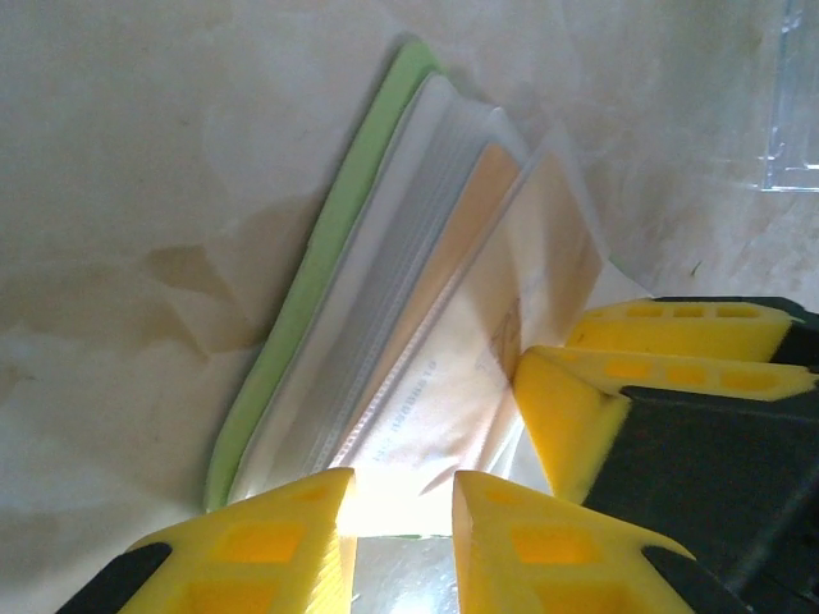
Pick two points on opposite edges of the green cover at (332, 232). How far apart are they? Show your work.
Physical size: about 9.7 cm
Endpoints: (204, 492), (425, 46)
Size in the image = sqrt((425 - 204)^2 + (492 - 46)^2) = 498 px
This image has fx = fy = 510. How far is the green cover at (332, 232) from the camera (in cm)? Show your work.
Distance = focal length * physical size / size in the image = 510 * 9.7 / 498 = 9.9 cm
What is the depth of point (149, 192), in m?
0.075
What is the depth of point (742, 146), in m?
0.223
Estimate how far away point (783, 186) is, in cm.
25.6
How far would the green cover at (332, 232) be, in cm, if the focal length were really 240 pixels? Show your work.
Distance = focal length * physical size / size in the image = 240 * 9.7 / 498 = 4.7 cm
